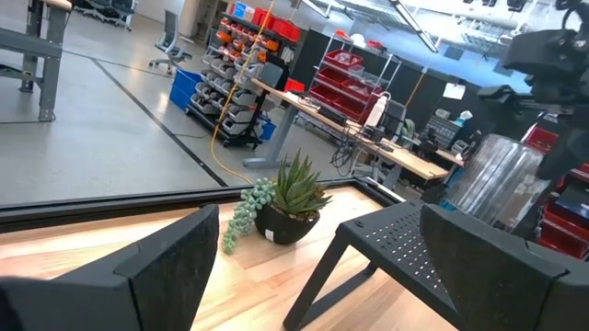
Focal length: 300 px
Left or right: where is the small green potted plant at column 281, row 205 relative to the jaws?

left

how far ahead along the gripper direction is the small green potted plant at column 281, row 205

approximately 277 mm

